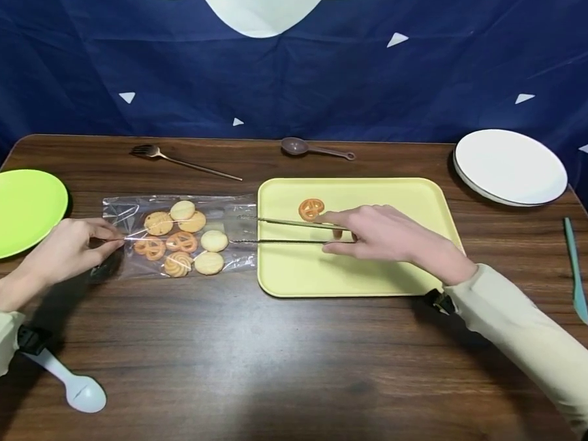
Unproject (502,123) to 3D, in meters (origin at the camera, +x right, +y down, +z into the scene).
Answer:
(0.375, -0.193, 0.577)

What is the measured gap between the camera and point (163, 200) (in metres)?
0.484

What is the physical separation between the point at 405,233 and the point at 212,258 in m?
0.265

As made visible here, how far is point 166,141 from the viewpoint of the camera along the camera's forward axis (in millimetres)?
565

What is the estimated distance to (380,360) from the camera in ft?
1.313

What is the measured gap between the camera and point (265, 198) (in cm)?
50.2

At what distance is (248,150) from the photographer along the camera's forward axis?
56.4 centimetres

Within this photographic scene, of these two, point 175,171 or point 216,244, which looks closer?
point 216,244

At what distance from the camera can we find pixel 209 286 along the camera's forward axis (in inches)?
16.96

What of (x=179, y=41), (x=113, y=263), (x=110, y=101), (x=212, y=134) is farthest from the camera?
(x=212, y=134)

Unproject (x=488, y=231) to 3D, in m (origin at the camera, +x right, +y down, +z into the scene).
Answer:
(0.310, 0.020, 0.512)

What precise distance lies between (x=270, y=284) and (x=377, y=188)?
0.264m

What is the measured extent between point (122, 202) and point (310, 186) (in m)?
0.308

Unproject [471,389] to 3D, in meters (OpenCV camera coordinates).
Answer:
(0.216, 0.228, 0.390)

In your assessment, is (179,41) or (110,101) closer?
(179,41)

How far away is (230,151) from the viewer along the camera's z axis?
0.560 meters

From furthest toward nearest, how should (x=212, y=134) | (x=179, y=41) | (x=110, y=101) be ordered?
(x=212, y=134), (x=110, y=101), (x=179, y=41)

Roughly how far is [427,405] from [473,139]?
474 mm

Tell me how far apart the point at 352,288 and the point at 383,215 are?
136mm

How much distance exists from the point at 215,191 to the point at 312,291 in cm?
24.2

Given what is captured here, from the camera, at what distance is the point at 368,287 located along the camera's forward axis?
1.440 feet

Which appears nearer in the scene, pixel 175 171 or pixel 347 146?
pixel 175 171

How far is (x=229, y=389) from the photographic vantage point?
366 millimetres
